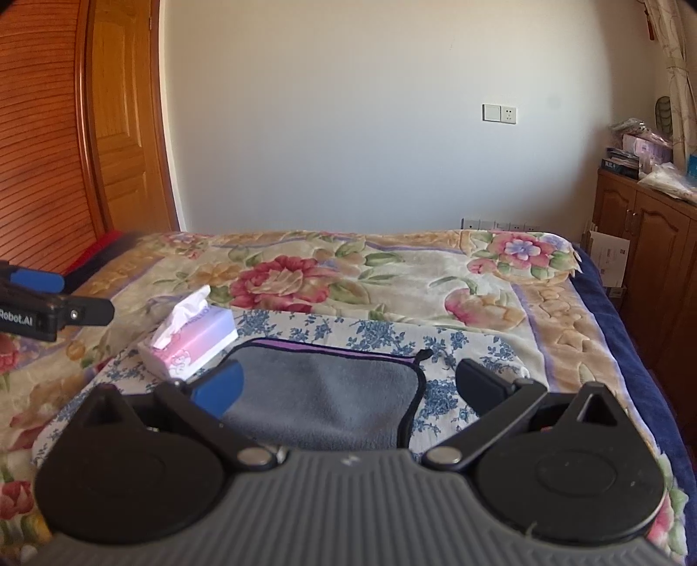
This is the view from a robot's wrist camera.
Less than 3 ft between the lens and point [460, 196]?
no
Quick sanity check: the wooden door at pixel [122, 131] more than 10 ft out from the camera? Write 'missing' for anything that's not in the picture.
no
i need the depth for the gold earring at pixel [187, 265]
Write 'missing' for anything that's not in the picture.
missing
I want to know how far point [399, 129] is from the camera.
It's about 4.6 ft away.
